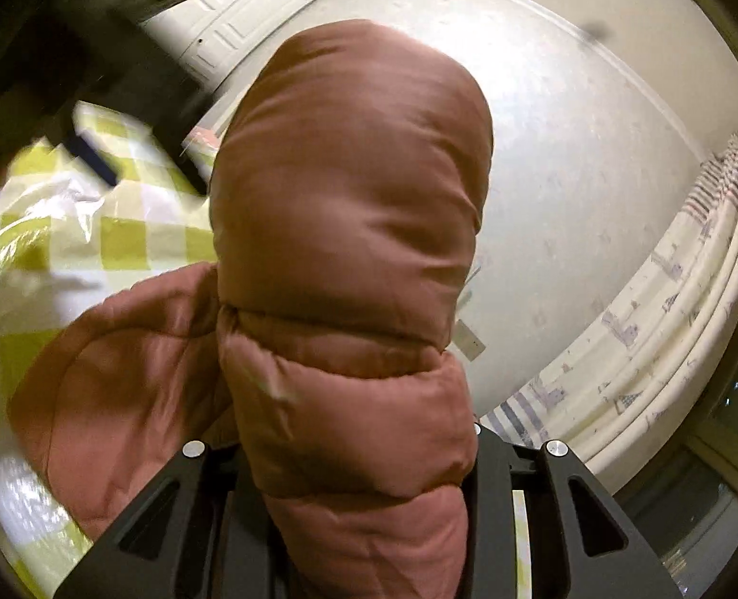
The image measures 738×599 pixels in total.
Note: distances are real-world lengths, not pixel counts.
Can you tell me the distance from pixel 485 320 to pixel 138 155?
1.238 meters

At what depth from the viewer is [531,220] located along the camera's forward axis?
3.649 feet

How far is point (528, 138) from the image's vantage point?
1.095 meters

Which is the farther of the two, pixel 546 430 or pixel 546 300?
pixel 546 300

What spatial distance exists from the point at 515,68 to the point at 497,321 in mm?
1371

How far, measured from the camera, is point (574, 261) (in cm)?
105.8

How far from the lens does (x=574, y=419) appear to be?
1.957ft

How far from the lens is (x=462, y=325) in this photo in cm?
120.1

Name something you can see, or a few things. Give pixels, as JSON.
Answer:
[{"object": "rust-brown quilted jacket", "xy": [346, 214]}, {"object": "glossy clear plastic sheet", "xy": [45, 209]}]

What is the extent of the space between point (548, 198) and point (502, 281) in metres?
0.446

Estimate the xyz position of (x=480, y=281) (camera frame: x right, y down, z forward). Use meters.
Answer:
(0.466, -0.075, 1.179)

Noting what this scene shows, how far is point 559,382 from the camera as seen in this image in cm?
78.6

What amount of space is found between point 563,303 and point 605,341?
38.1cm

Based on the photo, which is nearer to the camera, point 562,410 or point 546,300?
point 562,410

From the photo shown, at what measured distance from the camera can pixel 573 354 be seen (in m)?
0.796

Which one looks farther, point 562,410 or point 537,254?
point 537,254

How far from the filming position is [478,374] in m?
1.184

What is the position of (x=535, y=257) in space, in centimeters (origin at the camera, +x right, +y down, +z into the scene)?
(70.9, -18.1, 111.2)
